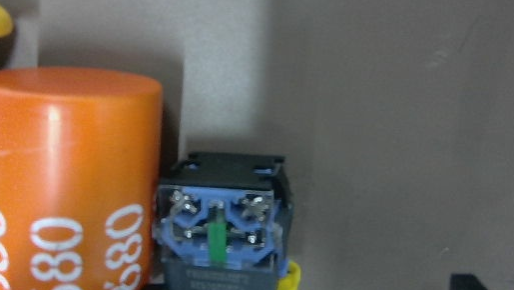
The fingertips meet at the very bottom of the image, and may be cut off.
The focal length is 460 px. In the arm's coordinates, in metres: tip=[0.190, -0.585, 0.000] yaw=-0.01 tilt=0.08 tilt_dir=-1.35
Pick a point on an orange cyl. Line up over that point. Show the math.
Orange cyl: pixel (69, 134)
Going straight down, the gripper lands at: (302, 276)
Gap right in the picture: about -0.059 m
Gap up in the picture: about 0.063 m
Picture right, in the arm's axes = (cos(yaw), sin(yaw)) = (cos(-0.01), sin(-0.01)) = (1.000, -0.010)
Picture up, in the arm's axes = (-sin(yaw), cos(yaw)) = (0.010, 1.000)
Move = gap right * picture right + gap up * picture up = -0.059 * (1.000, -0.010) + 0.063 * (0.010, 1.000) = (-0.058, 0.064) m
Target = tip + move = (0.190, -0.585) + (-0.058, 0.064) = (0.132, -0.521) m
Distance to move = sqrt((-0.058)^2 + 0.064^2) = 0.086 m
Already lined up (within 0.02 m)? 0.086 >= 0.02, so no
